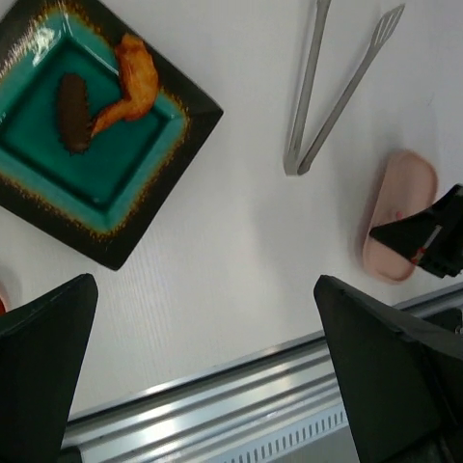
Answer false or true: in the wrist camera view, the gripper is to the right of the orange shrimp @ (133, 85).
true
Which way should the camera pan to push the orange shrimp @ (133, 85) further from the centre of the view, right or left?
right
